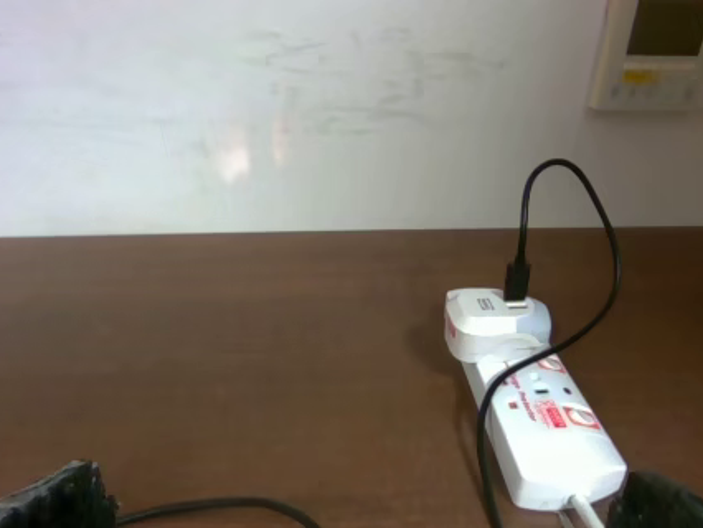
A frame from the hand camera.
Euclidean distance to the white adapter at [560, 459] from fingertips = 9.2in
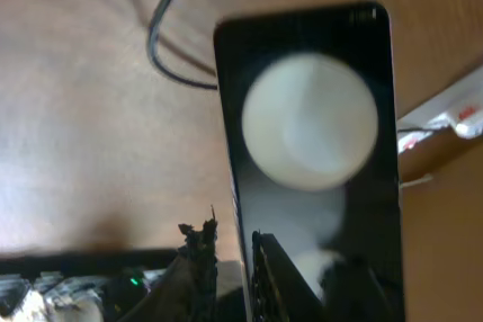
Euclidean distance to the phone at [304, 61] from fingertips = 3.3in
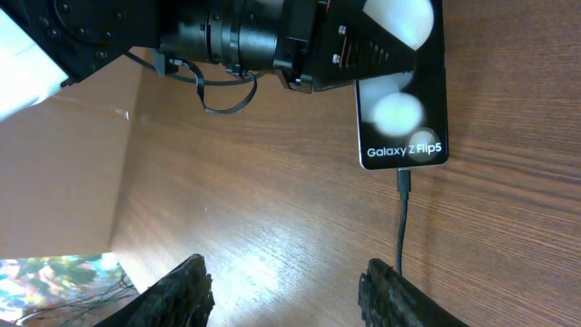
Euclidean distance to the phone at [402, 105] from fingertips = 7.3in
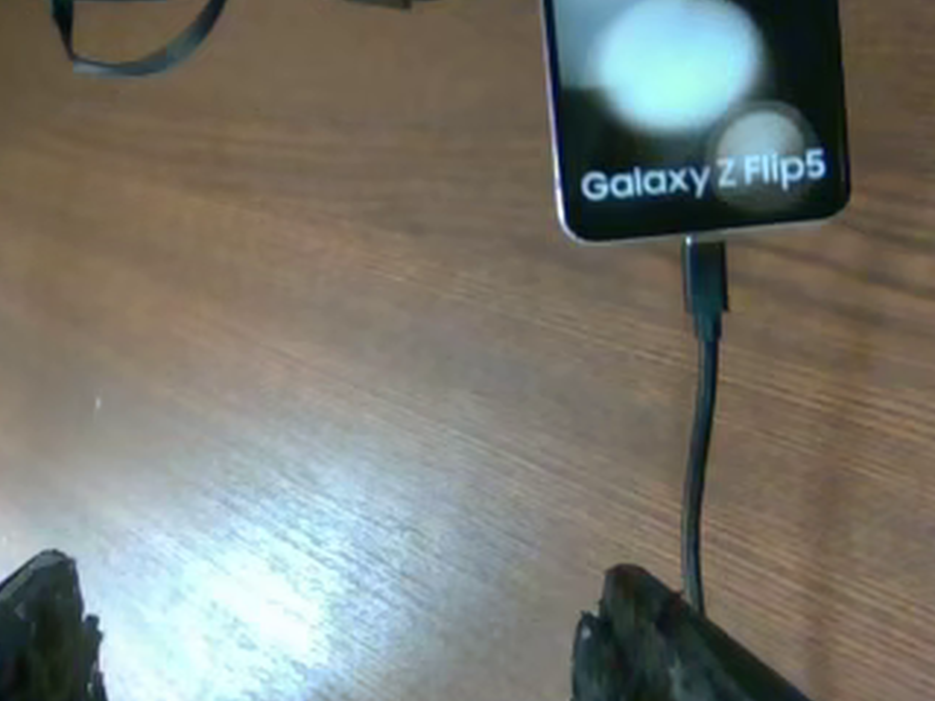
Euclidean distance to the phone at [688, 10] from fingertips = 7.5in
